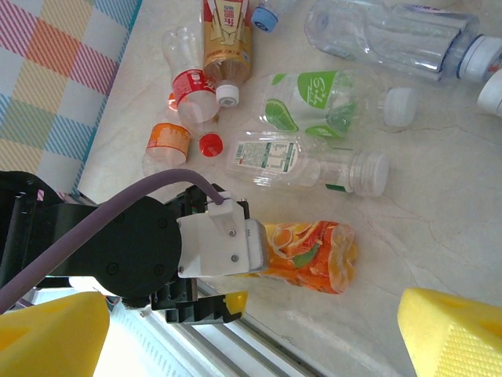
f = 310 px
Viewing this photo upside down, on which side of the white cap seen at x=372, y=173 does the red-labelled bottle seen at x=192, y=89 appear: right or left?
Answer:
Right.
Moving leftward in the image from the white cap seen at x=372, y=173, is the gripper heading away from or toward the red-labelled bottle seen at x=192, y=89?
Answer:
Toward.
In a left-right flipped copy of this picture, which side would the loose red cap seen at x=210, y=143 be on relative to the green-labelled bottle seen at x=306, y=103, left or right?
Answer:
Right.
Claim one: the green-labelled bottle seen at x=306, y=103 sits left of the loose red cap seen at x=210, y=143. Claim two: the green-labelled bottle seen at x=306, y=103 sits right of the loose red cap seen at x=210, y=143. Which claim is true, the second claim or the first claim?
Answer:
The second claim.
